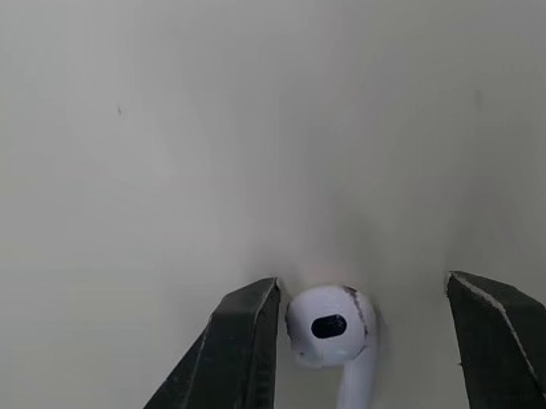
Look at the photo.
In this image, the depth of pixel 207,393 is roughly 6.4 centimetres.
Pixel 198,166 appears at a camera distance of 9.7 centimetres.
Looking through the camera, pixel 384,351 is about 9.9 centimetres away.
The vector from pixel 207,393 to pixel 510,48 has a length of 7.3 centimetres.
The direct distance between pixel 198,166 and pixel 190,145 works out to 0.4 centimetres.
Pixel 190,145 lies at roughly 9.6 centimetres from the camera.
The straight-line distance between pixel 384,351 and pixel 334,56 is 5.6 centimetres.
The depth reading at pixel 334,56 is 9.0 centimetres.
